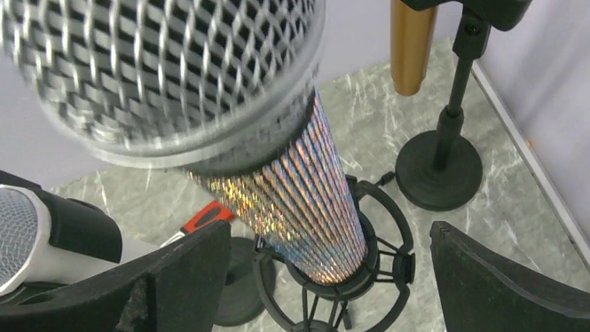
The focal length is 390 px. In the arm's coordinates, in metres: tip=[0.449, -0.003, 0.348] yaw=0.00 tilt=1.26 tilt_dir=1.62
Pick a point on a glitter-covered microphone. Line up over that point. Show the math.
Glitter-covered microphone: at (165, 56)
Spot straight below the gripper: (328, 227)
Gap right in the image ~ -0.005 m
Gap up in the image ~ 0.000 m
Image right, in the arm's axes = (cos(yaw), sin(yaw)) = (cos(0.00), sin(0.00)) = (1.000, 0.000)
Image up, in the arm's axes = (-sin(yaw), cos(yaw)) = (0.000, 1.000)
Move = gap right * image right + gap up * image up = -0.005 * (1.000, 0.000) + 0.000 * (0.000, 1.000) = (-0.005, 0.000) m
New position = tip + move = (0.449, -0.003) + (-0.005, 0.000) = (0.444, -0.003) m
Length of the move = sqrt((-0.005)**2 + 0.000**2) = 0.005 m
Lined up before moving (within 0.02 m)? 0.005 < 0.02, so yes
